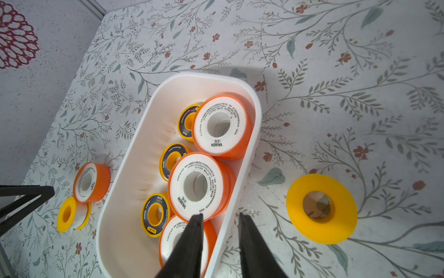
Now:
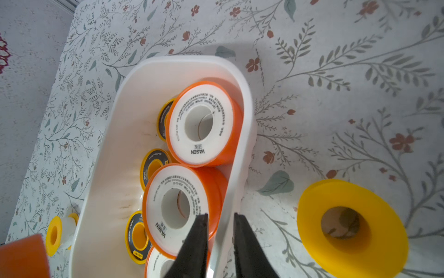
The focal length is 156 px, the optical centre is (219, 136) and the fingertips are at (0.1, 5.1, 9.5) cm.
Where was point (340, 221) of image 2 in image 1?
[316, 206]
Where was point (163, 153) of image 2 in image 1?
[182, 147]
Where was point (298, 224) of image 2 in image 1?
[287, 208]
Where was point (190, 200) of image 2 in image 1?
[208, 180]
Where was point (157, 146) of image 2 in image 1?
[176, 141]
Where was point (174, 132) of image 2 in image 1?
[198, 129]
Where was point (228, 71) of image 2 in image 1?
[245, 90]
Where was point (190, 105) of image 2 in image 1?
[213, 111]
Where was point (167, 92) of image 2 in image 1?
[191, 99]
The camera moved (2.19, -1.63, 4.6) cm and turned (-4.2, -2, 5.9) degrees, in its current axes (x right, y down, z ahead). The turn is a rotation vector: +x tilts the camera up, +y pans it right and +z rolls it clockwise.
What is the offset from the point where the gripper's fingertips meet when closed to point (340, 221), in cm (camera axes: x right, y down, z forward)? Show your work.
Match in image 1: (316, 206)
Lens distortion: small
Corrected for the turn = (316, 206) rotated by (4.2, 2, -5.9) degrees = (327, 184)
Disparity in y = 184 − 221 = -37 px
Pixels from centre = 184 − 136 = 48 px
Depth = (focal length × move down − pixels from centre × move ahead) ÷ disparity = (156 × (-1.63) − 48 × 4.6) ÷ (-37) = (-254.28 − 220.8) ÷ (-37) = -475.08 ÷ (-37) = 12.8 cm
Right of the camera ≈ 9.9 cm
Down from the camera ≈ 6.6 cm
From the fingertips = (right, down, depth) − fingertips = (9.9, 6.6, 12.8) − (0.1, 5.1, 9.5) = (9.8, 1.5, 3.3) cm
Would the fingertips close on that exact spot? no
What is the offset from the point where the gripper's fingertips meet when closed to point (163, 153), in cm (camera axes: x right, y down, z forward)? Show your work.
Match in image 1: (182, 147)
Lens distortion: small
Corrected for the turn = (182, 147) rotated by (4.2, 2, -5.9) degrees = (189, 139)
Disparity in x = 189 − 163 = 26 px
Pixels from centre = 189 − 219 = -30 px
Depth = (focal length × move right − pixels from centre × move ahead) ÷ disparity = (156 × 2.19 − (-30) × 4.6) ÷ 26 = (341.64 − (-138)) ÷ 26 = 479.64 ÷ 26 = 18.4 cm
Right of the camera = (x − centre x) × depth ÷ focal length = (163 − 219) × 18.4 ÷ 156 = -6.6 cm
Down from the camera = (y − centre y) × depth ÷ focal length = (153 − 136) × 18.4 ÷ 156 = 2.0 cm
From the fingertips = (right, down, depth) − fingertips = (-6.6, 2.0, 18.4) − (0.1, 5.1, 9.5) = (-6.7, -3.1, 8.9) cm
Would the fingertips close on that exact spot? no
